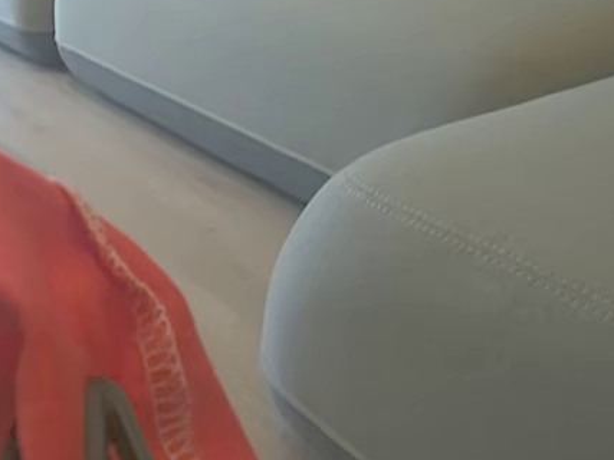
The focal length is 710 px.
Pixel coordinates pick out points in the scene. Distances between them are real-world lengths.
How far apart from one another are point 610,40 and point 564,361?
2.430 ft

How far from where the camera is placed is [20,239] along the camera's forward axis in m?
0.097

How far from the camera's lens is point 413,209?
1.975 ft

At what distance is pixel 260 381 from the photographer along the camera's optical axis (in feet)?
2.945

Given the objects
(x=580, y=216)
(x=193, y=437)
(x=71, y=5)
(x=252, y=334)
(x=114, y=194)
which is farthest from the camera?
(x=71, y=5)

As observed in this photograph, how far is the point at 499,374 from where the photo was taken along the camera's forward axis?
0.550 metres

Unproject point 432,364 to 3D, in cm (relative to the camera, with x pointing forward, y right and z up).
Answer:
(58.3, 9.2, -10.5)

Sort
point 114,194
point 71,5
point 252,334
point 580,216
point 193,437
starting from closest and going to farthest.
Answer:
point 193,437, point 580,216, point 252,334, point 114,194, point 71,5

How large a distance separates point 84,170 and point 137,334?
1294 millimetres

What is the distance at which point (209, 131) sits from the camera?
1.360 m

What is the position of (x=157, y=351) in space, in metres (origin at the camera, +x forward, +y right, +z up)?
(0.109, -0.023, -0.019)

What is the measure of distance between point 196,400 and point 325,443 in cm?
61.5

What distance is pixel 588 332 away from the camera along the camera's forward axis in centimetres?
51.5

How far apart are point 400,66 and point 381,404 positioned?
0.571 meters

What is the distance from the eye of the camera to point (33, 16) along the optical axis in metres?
1.703

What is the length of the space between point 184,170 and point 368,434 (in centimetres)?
85.1

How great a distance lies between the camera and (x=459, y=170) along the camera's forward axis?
0.627 meters

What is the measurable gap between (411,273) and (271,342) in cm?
18.6

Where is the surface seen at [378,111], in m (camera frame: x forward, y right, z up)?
(1.092, 0.092, 0.165)

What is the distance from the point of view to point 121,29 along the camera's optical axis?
57.57 inches

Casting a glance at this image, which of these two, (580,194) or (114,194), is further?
(114,194)

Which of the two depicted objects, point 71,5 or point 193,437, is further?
point 71,5
